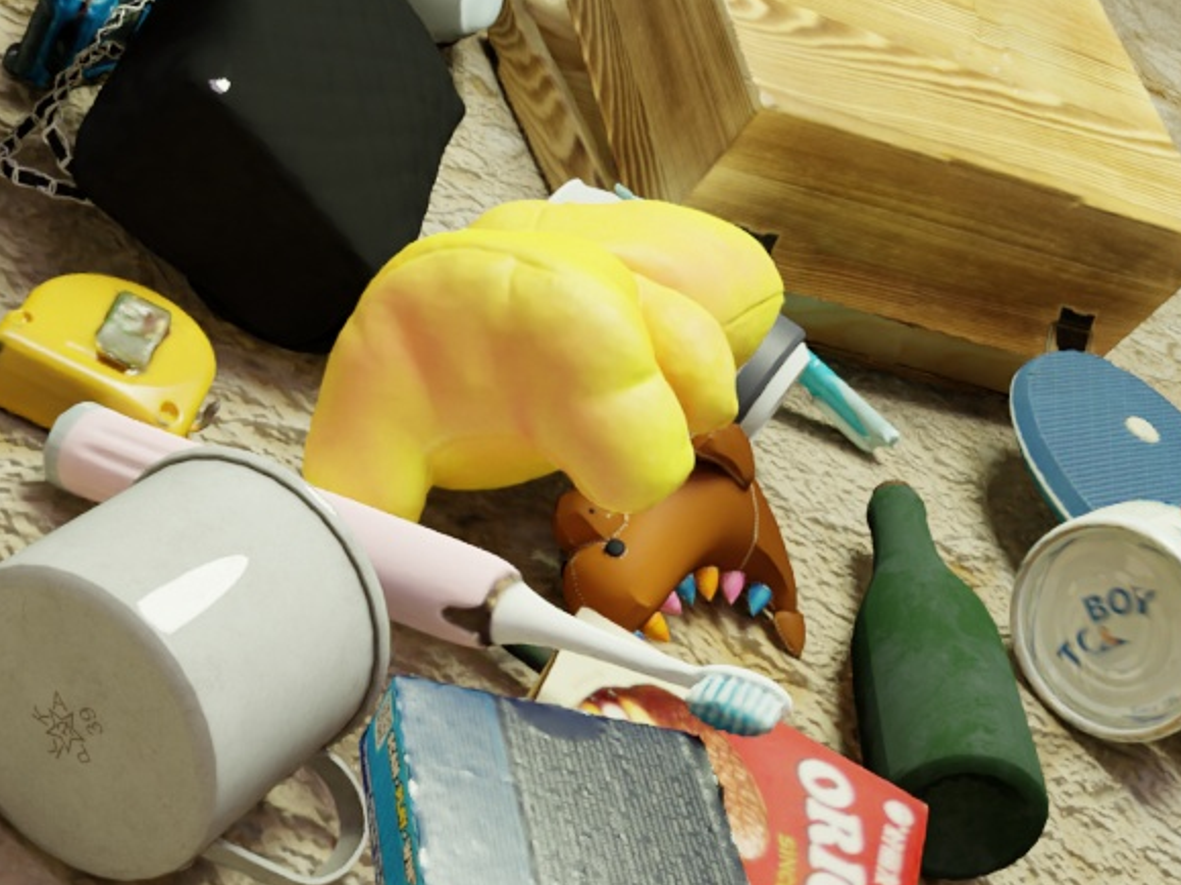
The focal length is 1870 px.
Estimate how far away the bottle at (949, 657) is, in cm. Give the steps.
Edge pixels: (876, 486), (984, 875)
Real span ~ 14.0 cm
Apparent span = sqrt((984 - 876)**2 + (875 - 486)**2) = 404 px
Depth = focal length * real span / apparent span = 1870 * 14.0 / 404 = 64.8 cm
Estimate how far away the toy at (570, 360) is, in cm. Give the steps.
Edge pixels: (328, 357), (752, 357)
Real span ~ 13.5 cm
Apparent span = 752 - 328 = 424 px
Depth = focal length * real span / apparent span = 1870 * 13.5 / 424 = 59.5 cm
